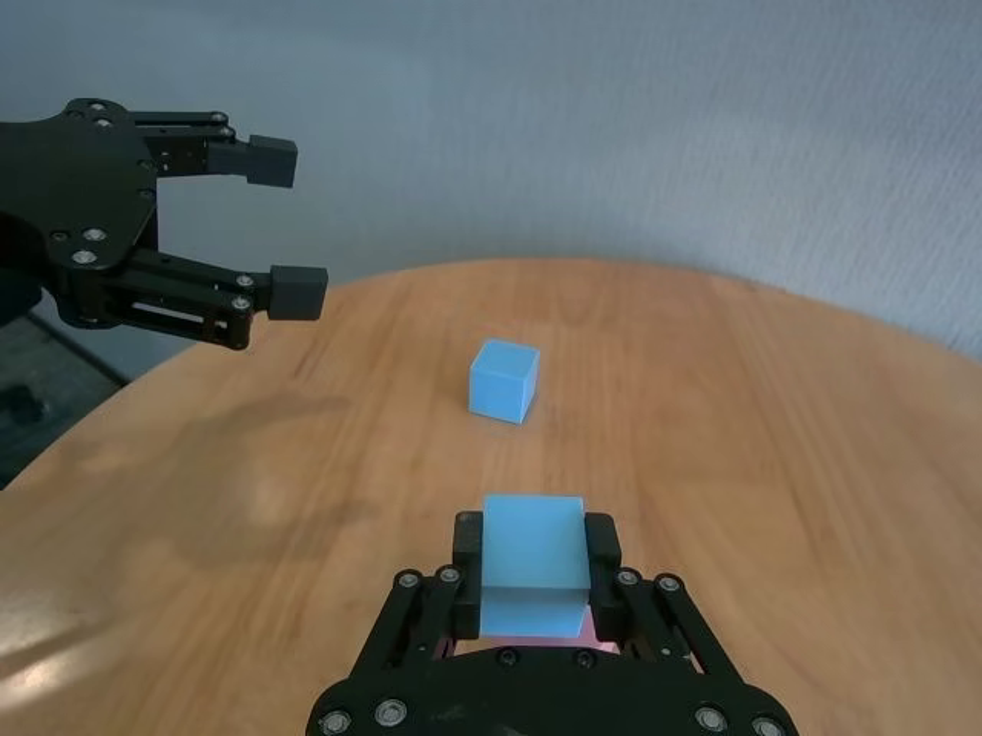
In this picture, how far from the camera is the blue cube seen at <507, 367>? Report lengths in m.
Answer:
approximately 0.32 m
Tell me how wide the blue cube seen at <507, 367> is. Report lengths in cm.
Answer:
approximately 3 cm
